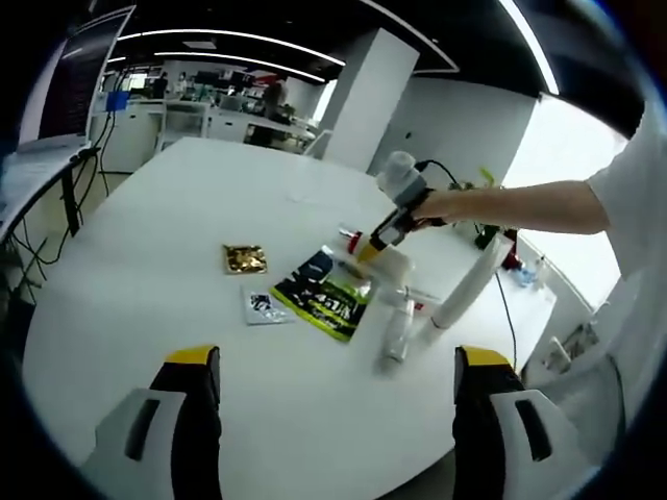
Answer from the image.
Query: What's the depth of the small sachet at <264, 305> in this frame?
Result: 0.8 feet
Query: please estimate depth for the tall white tube at <466, 280>
Result: 0.8 feet
Query: What's the camera depth reading for point <508, 129>?
Result: 5.8 feet
Query: How far does the camera sit from point <263, 97>?
Result: 10.2 feet
Query: I want to know how far point <217, 95> is from the camera.
Result: 11.4 feet
Query: From the camera, how far is point <427, 156>?
Result: 9.4 feet
